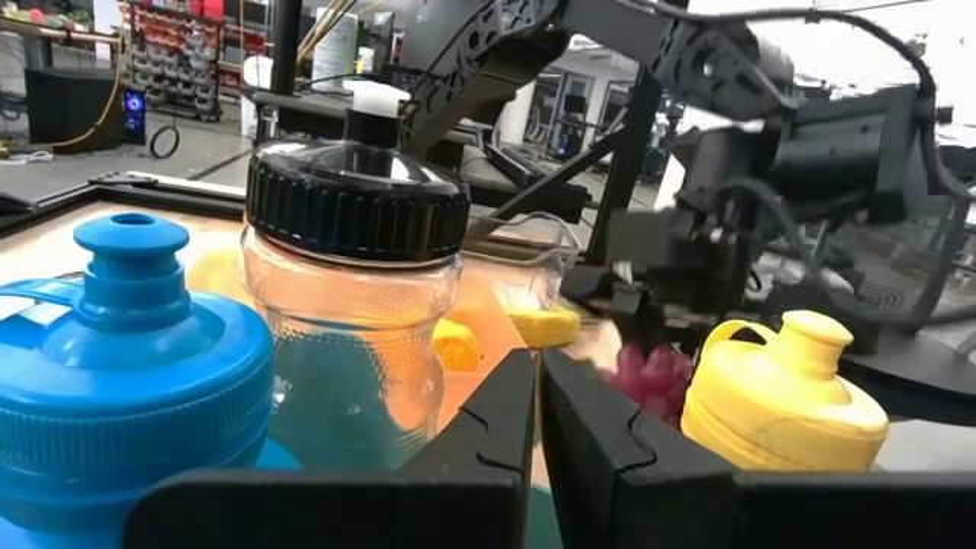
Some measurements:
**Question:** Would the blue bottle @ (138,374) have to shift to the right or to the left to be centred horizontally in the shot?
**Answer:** right

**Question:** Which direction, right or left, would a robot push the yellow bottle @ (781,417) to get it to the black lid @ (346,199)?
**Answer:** left

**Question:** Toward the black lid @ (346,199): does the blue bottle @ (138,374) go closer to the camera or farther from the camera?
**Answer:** farther

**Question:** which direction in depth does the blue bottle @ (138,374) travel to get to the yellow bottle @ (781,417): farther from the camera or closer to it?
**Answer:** farther

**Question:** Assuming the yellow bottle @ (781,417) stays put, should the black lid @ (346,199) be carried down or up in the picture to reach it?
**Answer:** down

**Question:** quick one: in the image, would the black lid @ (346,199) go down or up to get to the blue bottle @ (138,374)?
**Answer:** down

